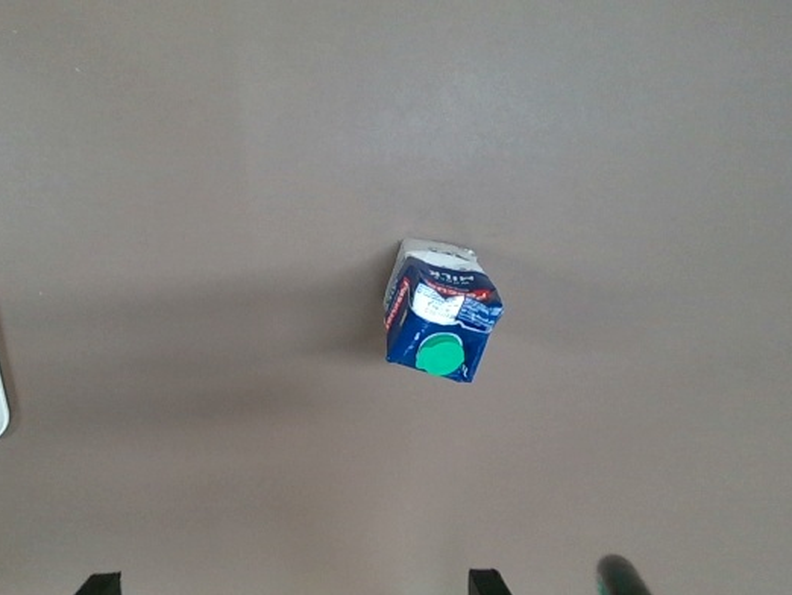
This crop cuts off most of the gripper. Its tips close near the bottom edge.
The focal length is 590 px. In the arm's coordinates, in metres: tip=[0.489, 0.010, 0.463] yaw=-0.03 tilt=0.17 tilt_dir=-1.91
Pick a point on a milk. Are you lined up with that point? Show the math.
Milk: pixel (442, 316)
Spot straight below the gripper: (341, 302)
Error right in the image ~ 0.076 m
Error up in the image ~ 0.024 m, ignoring height (the point only appears below the landing spot because of the viewpoint)
Image right, in the arm's axes = (cos(yaw), sin(yaw)) = (cos(-0.03), sin(-0.03)) = (1.000, -0.030)
Image up, in the arm's axes = (-sin(yaw), cos(yaw)) = (0.030, 1.000)
Move = error right * image right + error up * image up = 0.076 * (1.000, -0.030) + 0.024 * (0.030, 1.000) = (0.077, 0.022) m
New position = tip + move = (0.489, 0.010) + (0.077, 0.022) = (0.566, 0.032) m
Length of the move = sqrt(0.077**2 + 0.022**2) = 0.080 m
Lined up (within 0.02 m)? 0.080 >= 0.02, so no
